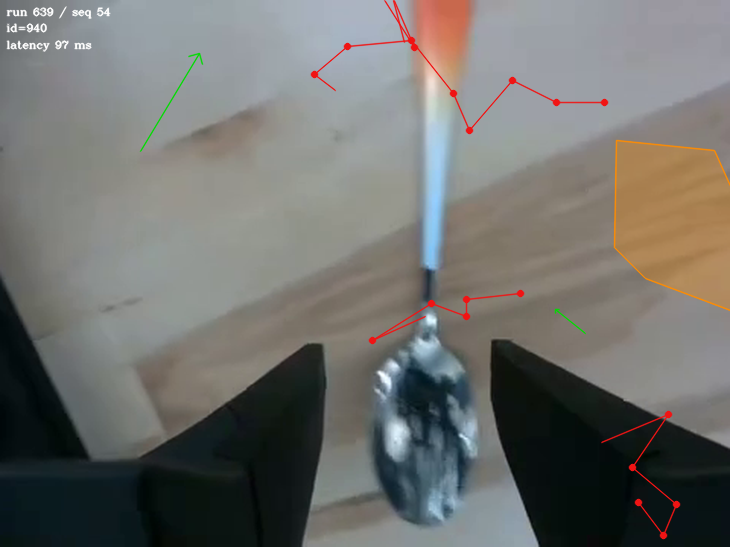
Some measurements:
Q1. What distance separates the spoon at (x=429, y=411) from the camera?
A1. About 15.5 centimeters.

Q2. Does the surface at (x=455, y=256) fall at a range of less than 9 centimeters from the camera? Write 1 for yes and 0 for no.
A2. 0

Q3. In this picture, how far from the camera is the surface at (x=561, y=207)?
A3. About 15.7 centimeters.

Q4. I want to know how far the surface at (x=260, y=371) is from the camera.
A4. About 17.3 centimeters.

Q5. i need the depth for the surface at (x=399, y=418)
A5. About 15.7 centimeters.

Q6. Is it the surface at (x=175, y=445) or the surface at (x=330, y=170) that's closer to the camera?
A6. The surface at (x=175, y=445).

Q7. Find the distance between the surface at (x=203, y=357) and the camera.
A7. About 17.4 centimeters.

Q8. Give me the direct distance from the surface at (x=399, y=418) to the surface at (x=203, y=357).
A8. About 7.2 centimeters.

